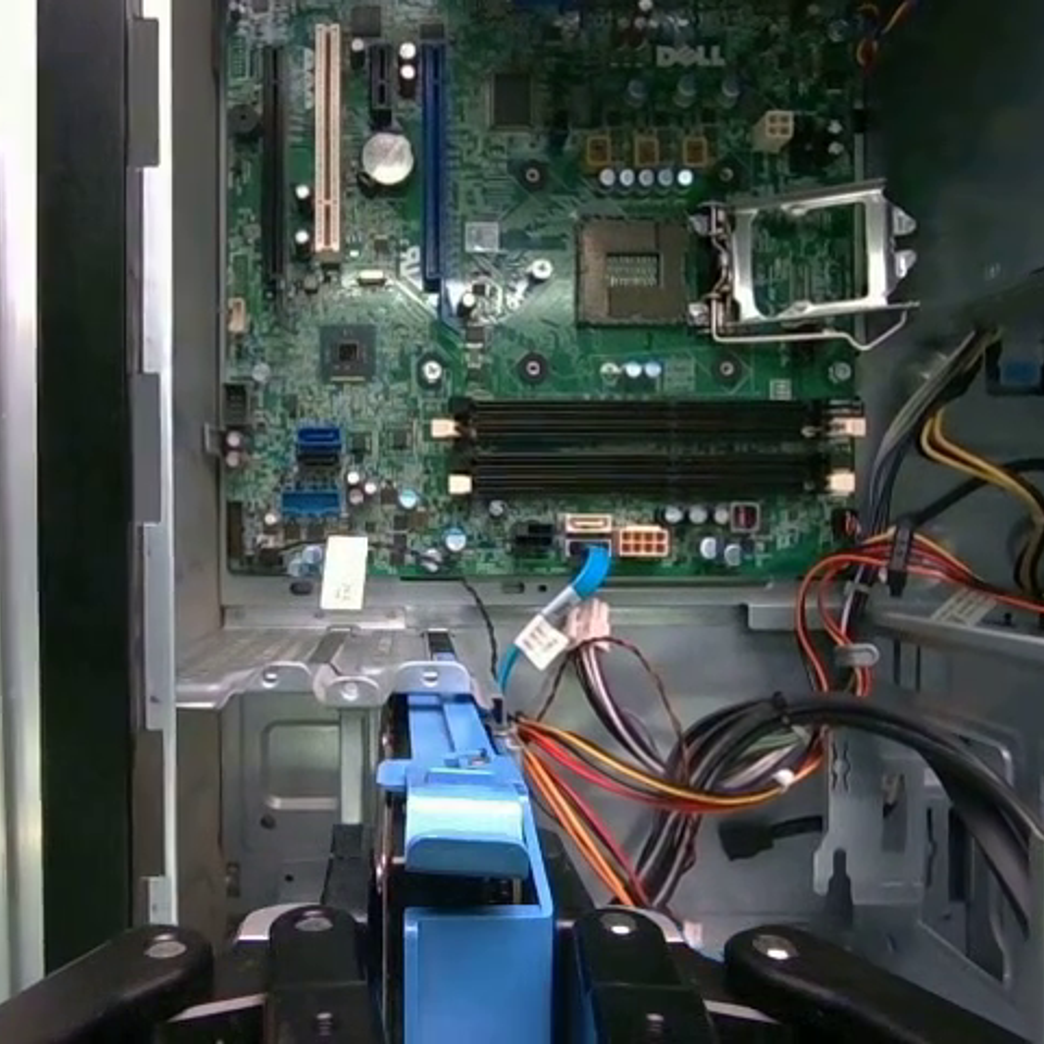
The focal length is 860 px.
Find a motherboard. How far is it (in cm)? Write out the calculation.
Pixel: (512, 346)
Opposite edges: (225, 290), (879, 290)
Size in pixels = 879 − 225 = 654 px
True size ≈ 24.1 cm
Depth = focal length × true size ÷ size in pixels = 860 × 24.1 ÷ 654 = 31.7 cm
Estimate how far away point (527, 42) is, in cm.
33.0
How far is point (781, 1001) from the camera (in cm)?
9.9
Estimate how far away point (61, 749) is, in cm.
17.7
